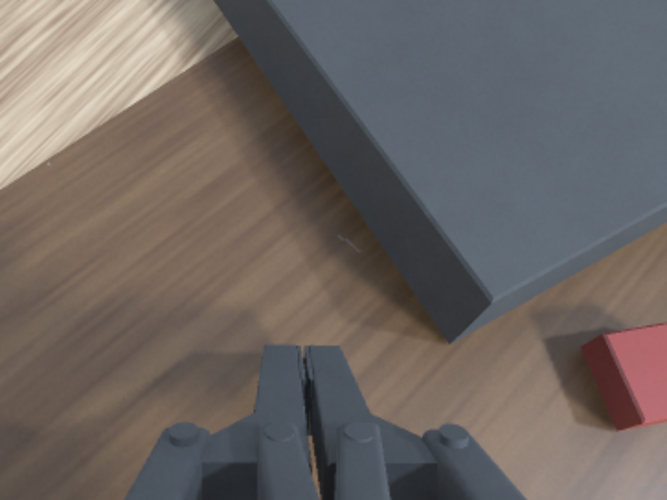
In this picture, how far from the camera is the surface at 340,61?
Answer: The surface at 340,61 lies at roughly 15.4 centimetres from the camera.
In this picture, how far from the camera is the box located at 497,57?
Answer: The box located at 497,57 lies at roughly 16.1 centimetres from the camera.
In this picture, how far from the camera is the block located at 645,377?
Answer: The block located at 645,377 lies at roughly 14.8 centimetres from the camera.
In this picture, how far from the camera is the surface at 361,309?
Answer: The surface at 361,309 lies at roughly 15.8 centimetres from the camera.
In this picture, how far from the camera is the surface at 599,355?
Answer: The surface at 599,355 lies at roughly 15.4 centimetres from the camera.
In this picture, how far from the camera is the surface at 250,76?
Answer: The surface at 250,76 lies at roughly 18.7 centimetres from the camera.
